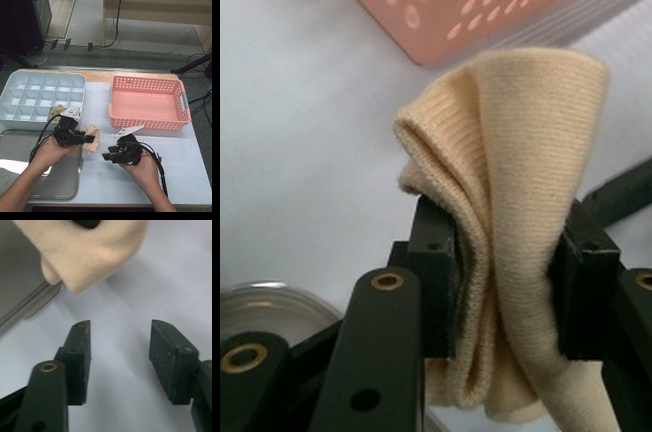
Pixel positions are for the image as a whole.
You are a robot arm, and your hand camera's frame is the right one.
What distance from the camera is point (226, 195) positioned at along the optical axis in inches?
5.62

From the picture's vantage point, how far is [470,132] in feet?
0.283

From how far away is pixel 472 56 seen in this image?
21.1 centimetres

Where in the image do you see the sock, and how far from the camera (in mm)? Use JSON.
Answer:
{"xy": [515, 181], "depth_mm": 79}

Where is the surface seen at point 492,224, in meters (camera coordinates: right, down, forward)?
(0.013, 0.002, 0.086)

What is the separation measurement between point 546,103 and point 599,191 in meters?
0.100

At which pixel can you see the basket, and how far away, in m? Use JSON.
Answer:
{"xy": [480, 22], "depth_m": 0.194}

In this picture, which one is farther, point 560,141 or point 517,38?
point 517,38

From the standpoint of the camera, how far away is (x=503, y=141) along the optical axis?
7.9 cm

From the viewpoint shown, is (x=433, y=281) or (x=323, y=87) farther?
(x=323, y=87)

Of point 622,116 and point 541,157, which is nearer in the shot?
point 541,157

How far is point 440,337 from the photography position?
81mm

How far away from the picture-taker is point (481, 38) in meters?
0.217

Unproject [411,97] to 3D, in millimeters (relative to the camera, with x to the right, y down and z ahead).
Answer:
(-11, -56, 187)

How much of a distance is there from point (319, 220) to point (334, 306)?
0.108 ft

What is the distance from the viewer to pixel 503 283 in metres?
0.085

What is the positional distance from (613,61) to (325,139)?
203mm

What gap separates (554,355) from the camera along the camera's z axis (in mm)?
85

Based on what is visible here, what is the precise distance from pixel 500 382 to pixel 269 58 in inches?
6.19
